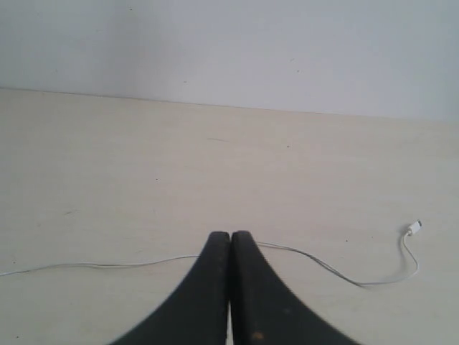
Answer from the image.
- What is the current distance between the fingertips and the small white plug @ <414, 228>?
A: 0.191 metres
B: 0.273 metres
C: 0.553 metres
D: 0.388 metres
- D
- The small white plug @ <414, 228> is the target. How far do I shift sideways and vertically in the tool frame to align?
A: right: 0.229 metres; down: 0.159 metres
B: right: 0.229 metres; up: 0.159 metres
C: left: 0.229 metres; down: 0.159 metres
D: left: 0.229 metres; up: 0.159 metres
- A
